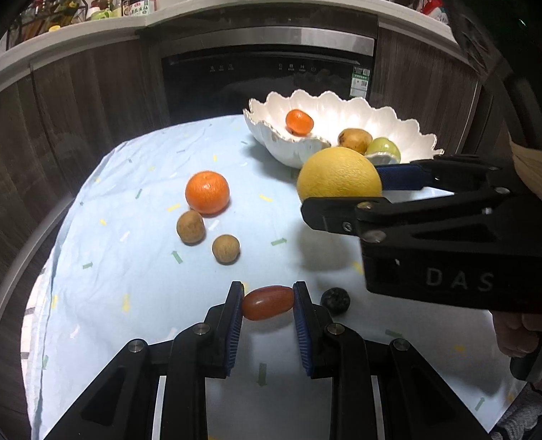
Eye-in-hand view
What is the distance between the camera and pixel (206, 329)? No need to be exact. 7 cm
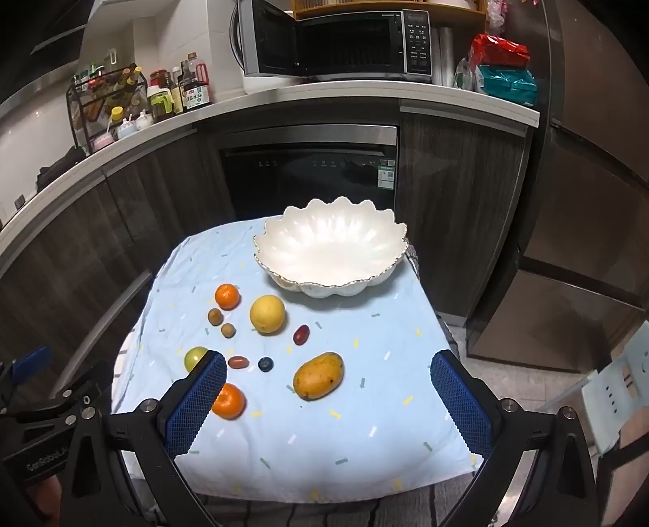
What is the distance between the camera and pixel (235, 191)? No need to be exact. 82 cm
